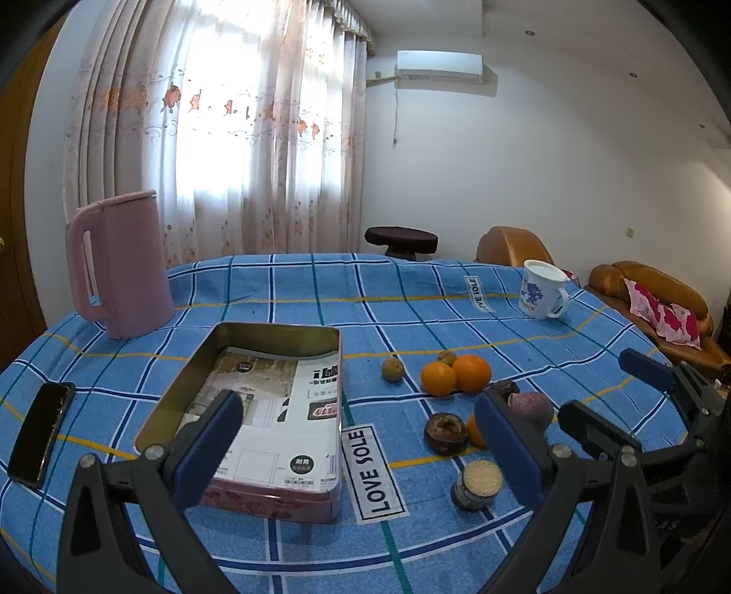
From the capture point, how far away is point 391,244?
2107 millimetres

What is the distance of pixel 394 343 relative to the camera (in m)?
0.367

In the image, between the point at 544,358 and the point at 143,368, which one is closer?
the point at 143,368

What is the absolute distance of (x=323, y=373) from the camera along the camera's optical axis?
29.3cm

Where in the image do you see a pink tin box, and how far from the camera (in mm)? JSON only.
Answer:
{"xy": [256, 411], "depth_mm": 240}

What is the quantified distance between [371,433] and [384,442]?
0.015 metres

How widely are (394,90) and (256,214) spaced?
1.953 m

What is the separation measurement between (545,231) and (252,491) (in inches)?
110.85

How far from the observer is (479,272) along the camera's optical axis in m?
0.539

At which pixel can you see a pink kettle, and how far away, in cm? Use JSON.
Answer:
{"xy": [119, 265], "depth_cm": 28.3}

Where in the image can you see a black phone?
(41, 432)

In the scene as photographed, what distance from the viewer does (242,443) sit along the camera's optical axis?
20.4cm

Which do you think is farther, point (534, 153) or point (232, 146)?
point (534, 153)

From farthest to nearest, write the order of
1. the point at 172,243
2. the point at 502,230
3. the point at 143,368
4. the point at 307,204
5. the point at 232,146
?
the point at 307,204 > the point at 502,230 > the point at 232,146 > the point at 172,243 > the point at 143,368

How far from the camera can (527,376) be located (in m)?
0.302

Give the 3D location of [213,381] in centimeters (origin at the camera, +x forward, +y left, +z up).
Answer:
(26.8, 15.6, -7.5)

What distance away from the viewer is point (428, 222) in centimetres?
246.1

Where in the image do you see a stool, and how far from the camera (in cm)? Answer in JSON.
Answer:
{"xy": [399, 238], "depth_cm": 207.0}

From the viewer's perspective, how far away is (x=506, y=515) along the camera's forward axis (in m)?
0.147

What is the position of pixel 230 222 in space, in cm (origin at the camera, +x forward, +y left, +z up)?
(120.3, 61.3, 43.5)

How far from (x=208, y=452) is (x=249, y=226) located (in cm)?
147.4
